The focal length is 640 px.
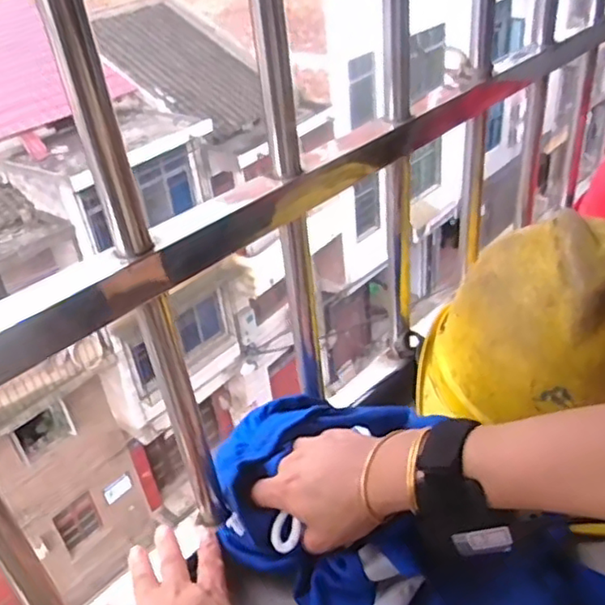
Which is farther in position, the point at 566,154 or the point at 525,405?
the point at 566,154

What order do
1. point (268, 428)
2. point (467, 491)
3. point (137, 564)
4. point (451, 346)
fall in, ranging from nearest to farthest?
point (467, 491) → point (137, 564) → point (268, 428) → point (451, 346)

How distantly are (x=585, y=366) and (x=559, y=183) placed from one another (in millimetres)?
416

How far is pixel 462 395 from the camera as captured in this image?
19.03 inches

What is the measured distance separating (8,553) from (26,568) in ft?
0.06

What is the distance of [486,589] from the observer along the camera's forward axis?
1.226 ft

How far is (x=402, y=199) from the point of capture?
0.51 m

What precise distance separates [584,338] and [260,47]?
274 mm

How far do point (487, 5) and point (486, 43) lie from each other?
1.07 inches

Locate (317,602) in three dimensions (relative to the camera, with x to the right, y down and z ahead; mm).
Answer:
(10, 194, 403)

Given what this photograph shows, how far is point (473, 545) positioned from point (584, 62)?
54.8 cm

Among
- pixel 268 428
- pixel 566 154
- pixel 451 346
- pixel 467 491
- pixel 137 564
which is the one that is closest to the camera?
pixel 467 491

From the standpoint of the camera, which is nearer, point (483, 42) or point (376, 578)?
point (376, 578)

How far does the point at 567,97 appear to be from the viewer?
2.346 ft

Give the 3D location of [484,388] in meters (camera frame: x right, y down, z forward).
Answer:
(0.134, 0.064, 0.465)

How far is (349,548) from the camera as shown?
401 mm

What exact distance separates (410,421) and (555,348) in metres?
0.11

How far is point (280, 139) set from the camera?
0.39 m

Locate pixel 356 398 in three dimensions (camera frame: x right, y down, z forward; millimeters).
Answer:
(50, 89, 585)

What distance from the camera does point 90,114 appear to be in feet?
0.97

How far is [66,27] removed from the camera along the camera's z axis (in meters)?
0.28

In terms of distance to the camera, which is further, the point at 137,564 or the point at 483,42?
the point at 483,42

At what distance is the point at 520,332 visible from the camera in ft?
1.46
